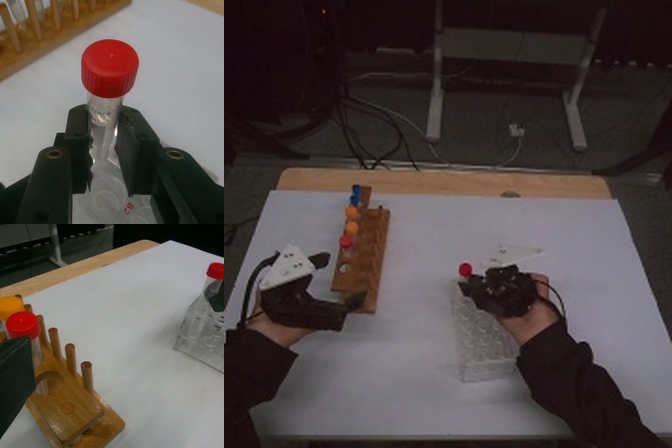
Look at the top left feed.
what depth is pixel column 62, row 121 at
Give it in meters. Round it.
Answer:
About 0.20 m
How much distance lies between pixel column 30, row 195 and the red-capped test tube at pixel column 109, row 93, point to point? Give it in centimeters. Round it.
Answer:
About 4 cm
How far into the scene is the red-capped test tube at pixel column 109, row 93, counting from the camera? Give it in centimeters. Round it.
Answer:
About 6 cm
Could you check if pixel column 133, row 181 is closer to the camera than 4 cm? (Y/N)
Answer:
N
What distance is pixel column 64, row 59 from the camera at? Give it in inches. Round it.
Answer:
About 10 in
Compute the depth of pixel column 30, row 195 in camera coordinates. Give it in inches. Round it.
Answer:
About 2 in
